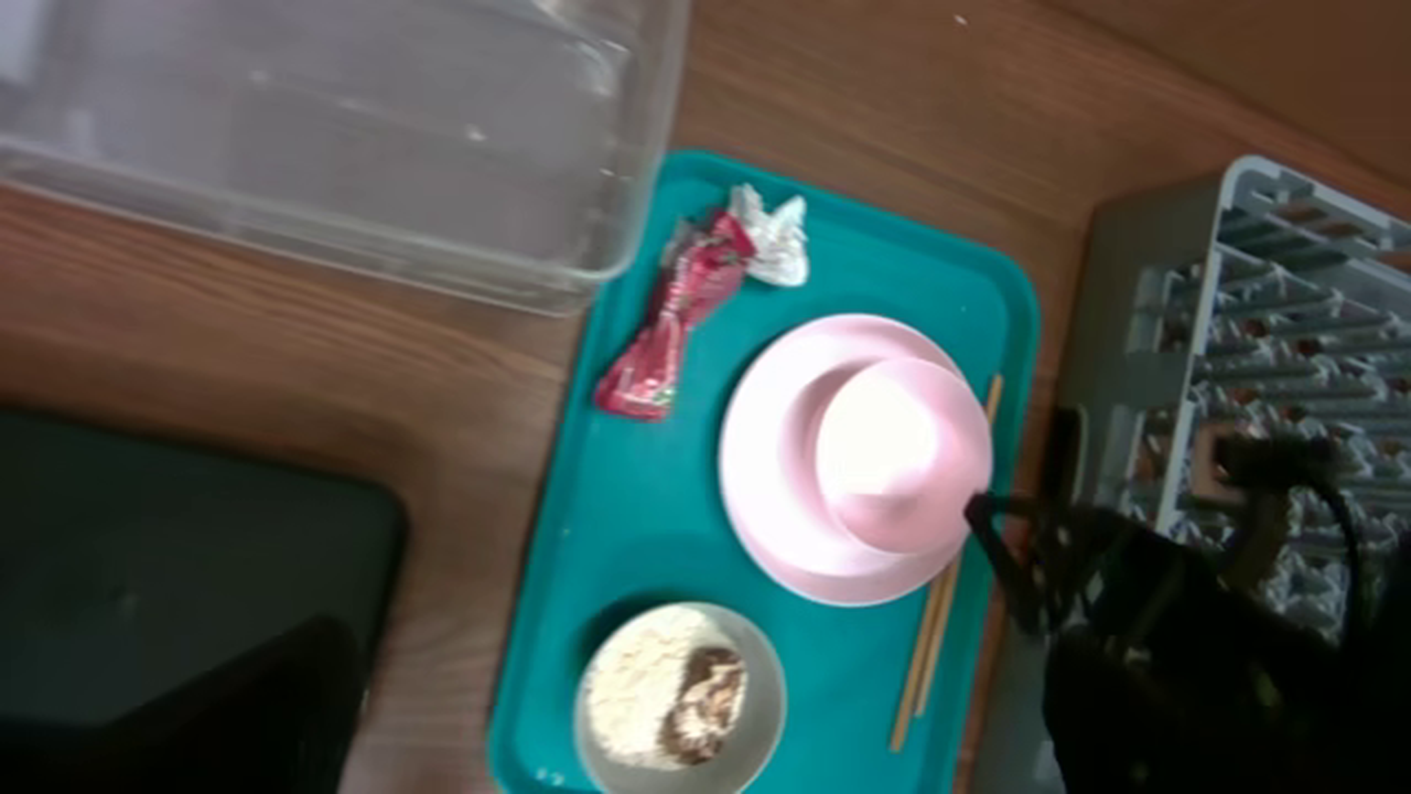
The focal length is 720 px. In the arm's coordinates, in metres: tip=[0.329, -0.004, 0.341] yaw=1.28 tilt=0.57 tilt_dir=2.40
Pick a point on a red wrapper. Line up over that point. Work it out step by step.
Red wrapper: at (702, 276)
Spot straight below the gripper: (550, 481)
Gap right in the picture ≈ 0.085 m
Gap up in the picture ≈ 0.121 m
Picture right, in the arm's axes = (cos(yaw), sin(yaw)) = (cos(1.28), sin(1.28)) = (0.287, 0.958)
Picture up, in the arm's axes = (-sin(yaw), cos(yaw)) = (-0.958, 0.287)
Move = gap right × picture right + gap up × picture up = 0.085 × (0.287, 0.958) + 0.121 × (-0.958, 0.287) = (-0.092, 0.116) m
Target = tip + move = (0.329, -0.004) + (-0.092, 0.116) = (0.237, 0.112) m
Length of the move = √((-0.092)² + 0.116²) = 0.148 m
Lined up already (within 0.02 m)? 0.148 ≥ 0.02, so no
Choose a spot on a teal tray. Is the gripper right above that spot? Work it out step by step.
Teal tray: at (633, 550)
Spot straight below the gripper: (550, 481)
Gap right in the picture ≈ 0.052 m
Gap up in the picture ≈ -0.044 m
Picture right, in the arm's axes = (cos(yaw), sin(yaw)) = (cos(1.28), sin(1.28)) = (0.287, 0.958)
Picture up, in the arm's axes = (-sin(yaw), cos(yaw)) = (-0.958, 0.287)
Move = gap right × picture right + gap up × picture up = 0.052 × (0.287, 0.958) + (-0.044) × (-0.958, 0.287) = (0.057, 0.037) m
Target = tip + move = (0.329, -0.004) + (0.057, 0.037) = (0.386, 0.033) m
Length of the move = √(0.057² + 0.037²) = 0.068 m
Lined up (within 0.02 m)? 0.068 ≥ 0.02, so no
